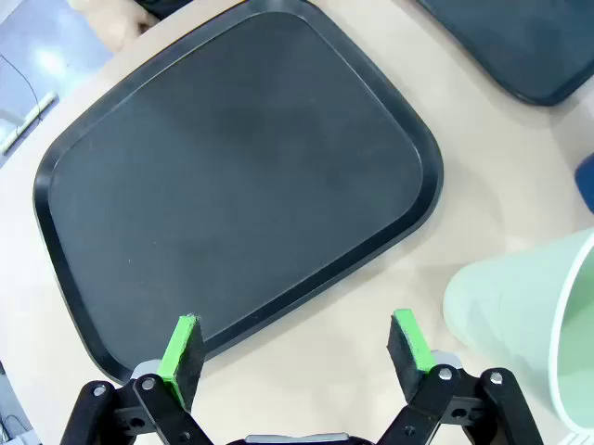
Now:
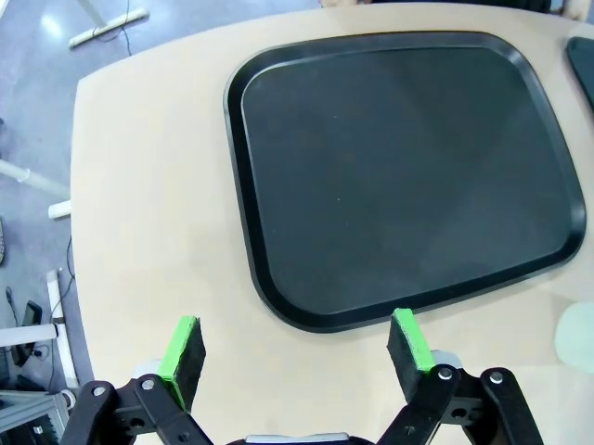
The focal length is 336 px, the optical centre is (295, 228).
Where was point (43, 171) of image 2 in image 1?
hidden
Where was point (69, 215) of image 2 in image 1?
hidden
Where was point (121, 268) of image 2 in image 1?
[27, 366]
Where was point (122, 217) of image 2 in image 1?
[15, 326]
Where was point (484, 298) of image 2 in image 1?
[311, 308]
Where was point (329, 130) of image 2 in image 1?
[109, 196]
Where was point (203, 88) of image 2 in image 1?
[27, 199]
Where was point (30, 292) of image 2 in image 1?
hidden
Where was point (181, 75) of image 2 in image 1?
[14, 193]
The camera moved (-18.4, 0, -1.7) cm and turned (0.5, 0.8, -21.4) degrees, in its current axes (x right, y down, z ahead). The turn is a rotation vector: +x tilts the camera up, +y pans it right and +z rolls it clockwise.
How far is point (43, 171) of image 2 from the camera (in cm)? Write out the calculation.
Same point in image 1: hidden, so can't triangulate
Estimated depth: about 127.5 cm
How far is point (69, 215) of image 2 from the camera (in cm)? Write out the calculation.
Same point in image 1: hidden, so can't triangulate
Estimated depth: about 121.9 cm
